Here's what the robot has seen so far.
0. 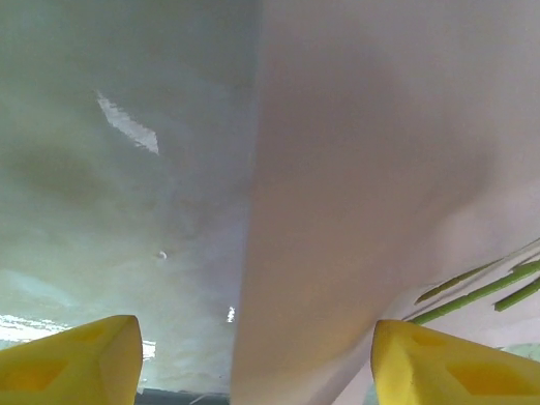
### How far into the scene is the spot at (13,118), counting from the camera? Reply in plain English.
Along the camera's viewing axis, the spot at (13,118) is 3.3 in out.

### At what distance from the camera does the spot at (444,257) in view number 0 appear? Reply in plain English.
Relative to the camera, the spot at (444,257) in view number 0 sits at a depth of 7.3 in.

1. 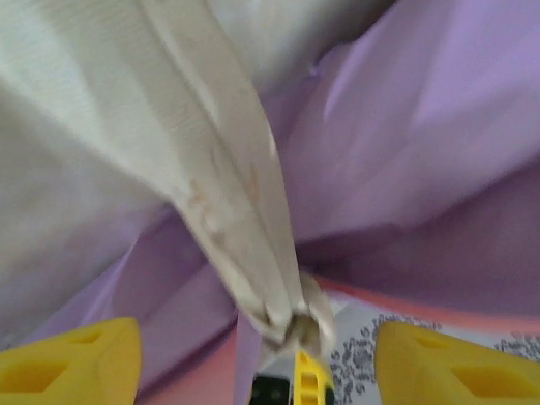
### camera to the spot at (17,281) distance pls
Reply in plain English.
In this image, the depth of the spot at (17,281) is roughly 5.1 in.

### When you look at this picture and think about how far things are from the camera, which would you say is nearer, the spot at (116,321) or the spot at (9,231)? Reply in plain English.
Comparing how far the spot at (116,321) and the spot at (9,231) are from the camera, the nearer is the spot at (116,321).

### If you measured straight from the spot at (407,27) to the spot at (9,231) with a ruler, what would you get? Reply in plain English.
From the spot at (407,27) to the spot at (9,231) it is 4.9 in.

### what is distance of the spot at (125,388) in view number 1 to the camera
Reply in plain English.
Measured from the camera, the spot at (125,388) in view number 1 is 3.4 in away.

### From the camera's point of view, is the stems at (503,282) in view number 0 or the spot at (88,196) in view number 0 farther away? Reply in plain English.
When the spot at (88,196) in view number 0 and the stems at (503,282) in view number 0 are compared by camera distance, the farther is the stems at (503,282) in view number 0.

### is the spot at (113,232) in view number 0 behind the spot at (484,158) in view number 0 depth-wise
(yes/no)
No.

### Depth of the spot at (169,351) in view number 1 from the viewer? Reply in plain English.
The z-distance from the camera to the spot at (169,351) in view number 1 is 4.6 in.

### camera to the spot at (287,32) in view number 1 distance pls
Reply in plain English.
The spot at (287,32) in view number 1 lies at roughly 4.8 in from the camera.

